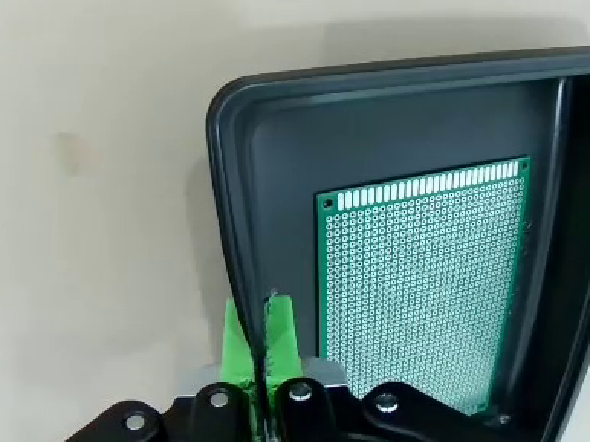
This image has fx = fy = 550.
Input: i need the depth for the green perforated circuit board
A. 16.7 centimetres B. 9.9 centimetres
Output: A
